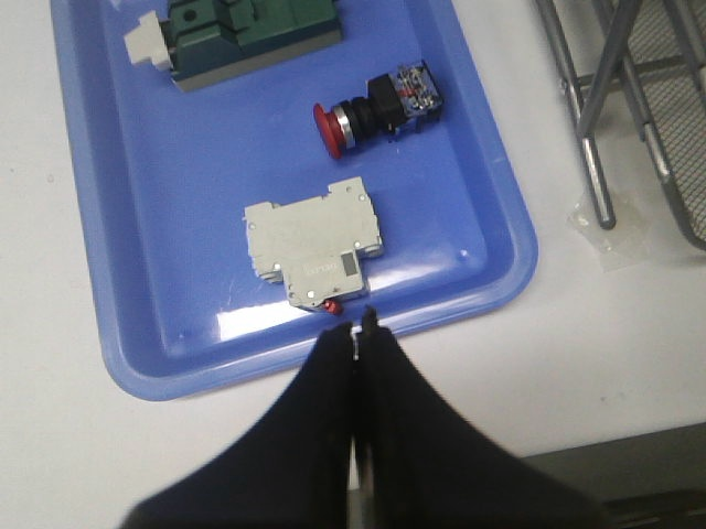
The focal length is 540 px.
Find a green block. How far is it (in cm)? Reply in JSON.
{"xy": [248, 33], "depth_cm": 35.1}
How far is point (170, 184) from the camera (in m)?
0.367
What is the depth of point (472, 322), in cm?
33.2
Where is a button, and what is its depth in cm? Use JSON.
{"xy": [374, 108], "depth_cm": 33.5}
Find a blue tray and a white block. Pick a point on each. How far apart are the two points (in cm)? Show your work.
Blue tray: pixel (484, 177), depth ≈ 33.0 cm
White block: pixel (314, 246), depth ≈ 31.6 cm
Difference across the image ≈ 11.1 cm
Depth difference = 33.0 − 31.6 = 1.4 cm
Distance = √(difference across the image² + depth difference²) = √(11.1² + 1.4²) = 11.2 cm
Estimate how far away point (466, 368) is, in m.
0.327
